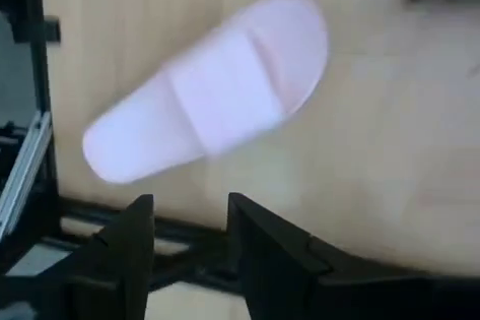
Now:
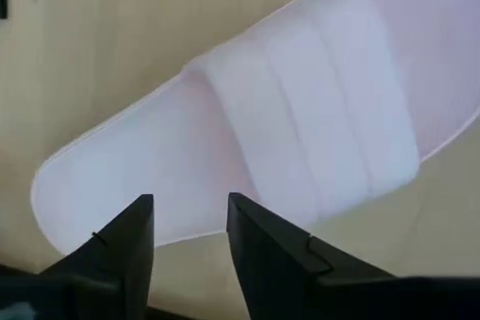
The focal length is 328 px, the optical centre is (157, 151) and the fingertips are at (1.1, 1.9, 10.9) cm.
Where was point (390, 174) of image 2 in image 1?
[264, 121]
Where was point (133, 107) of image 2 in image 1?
[134, 94]
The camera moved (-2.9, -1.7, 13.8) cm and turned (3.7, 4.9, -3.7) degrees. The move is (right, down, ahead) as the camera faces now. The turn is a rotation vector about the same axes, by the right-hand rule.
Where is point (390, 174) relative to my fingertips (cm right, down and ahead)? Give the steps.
Match in image 1: (264, 121)
Lens distortion: small
Corrected for the turn = (264, 121) rotated by (-3.7, -4.9, 3.7) degrees = (234, 149)
Parallax in x = 234 - 390 = -156 px
Pixels from centre = 234 - 157 = 77 px
Depth = (focal length * move right - pixels from centre * move ahead) / parallax = (328 * (-2.9) - 77 * 13.8) / (-156) = (-951.2 - 1062.6) / (-156) = -2013.8 / (-156) = 12.9 cm
Right of the camera = (x - centre x) * depth / focal length = (390 - 157) * 12.9 / 328 = 9.2 cm
Down from the camera = (y - centre y) * depth / focal length = (174 - 151) * 12.9 / 328 = 0.9 cm
From the fingertips = (right, down, depth) - fingertips = (9.2, 0.9, 12.9) - (1.1, 1.9, 10.9) = (8.1, -1.0, 2.0) cm
Between the fingers? no
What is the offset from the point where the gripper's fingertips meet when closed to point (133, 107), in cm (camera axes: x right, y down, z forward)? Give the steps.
Match in image 1: (134, 94)
Lens distortion: small, but the point shifts too little to triangulate reliably
Estimated depth ~ 19.5 cm
Right of the camera = (x - centre x) * depth / focal length = (133 - 157) * 19.5 / 328 = -1.4 cm
Down from the camera = (y - centre y) * depth / focal length = (107 - 151) * 19.5 / 328 = -2.6 cm
From the fingertips = (right, down, depth) - fingertips = (-1.4, -2.6, 19.5) - (1.1, 1.9, 10.9) = (-2.5, -4.5, 8.6) cm
Between the fingers? no
